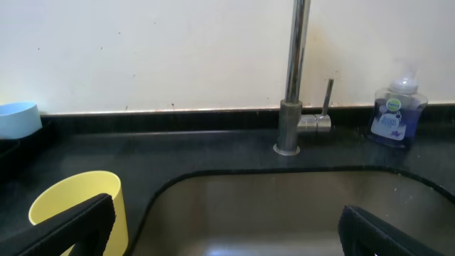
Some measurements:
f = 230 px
After rotating the picture half a turn, is the tap at 296,123 on the right or left of the soap bottle at 400,104? Answer: Right.
Which direction, left or right in the image, do you nudge the yellow cup at 90,183 to move it nearer the soap bottle at 400,104? Answer: Right.
To tow the yellow cup at 90,183 further from the centre of the photo, which side of it should the rope be tied to, right or left? Answer: Left.
If the gripper shifted slightly right, as seen from its camera, would its distance to the tap at 296,123 become smaller or larger? Answer: Smaller.
